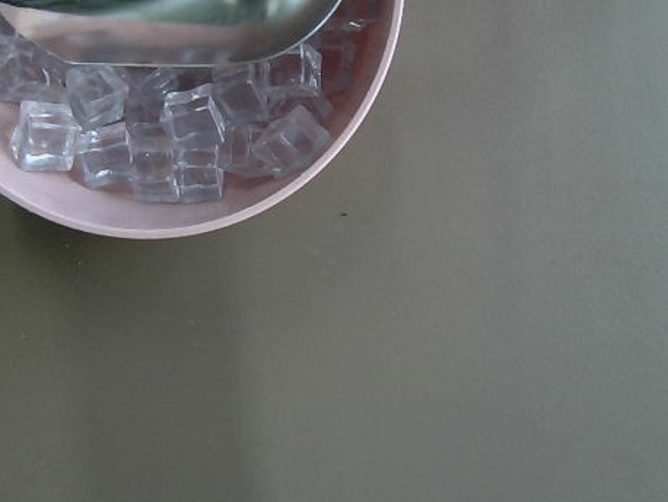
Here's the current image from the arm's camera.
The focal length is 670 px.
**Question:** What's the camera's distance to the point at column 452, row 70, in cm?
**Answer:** 35.7

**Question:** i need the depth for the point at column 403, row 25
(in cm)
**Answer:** 35.5

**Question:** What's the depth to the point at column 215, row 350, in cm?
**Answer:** 36.0

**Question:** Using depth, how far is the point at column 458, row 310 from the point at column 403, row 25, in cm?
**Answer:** 15.4

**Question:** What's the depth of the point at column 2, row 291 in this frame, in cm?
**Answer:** 35.6

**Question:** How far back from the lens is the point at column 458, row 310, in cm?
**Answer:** 36.1

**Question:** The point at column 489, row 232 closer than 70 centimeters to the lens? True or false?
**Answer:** true

